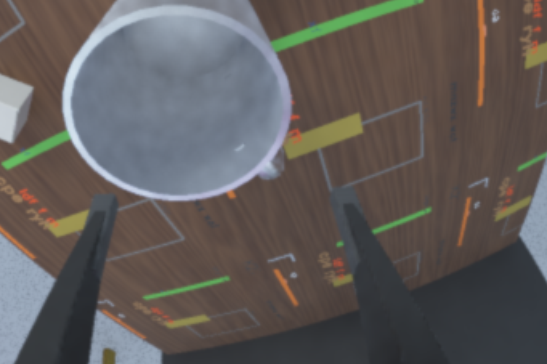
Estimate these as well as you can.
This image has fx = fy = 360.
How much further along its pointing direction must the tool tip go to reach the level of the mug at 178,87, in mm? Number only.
112
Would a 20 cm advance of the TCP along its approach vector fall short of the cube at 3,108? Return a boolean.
False
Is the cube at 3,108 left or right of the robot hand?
left
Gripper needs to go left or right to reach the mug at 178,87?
left
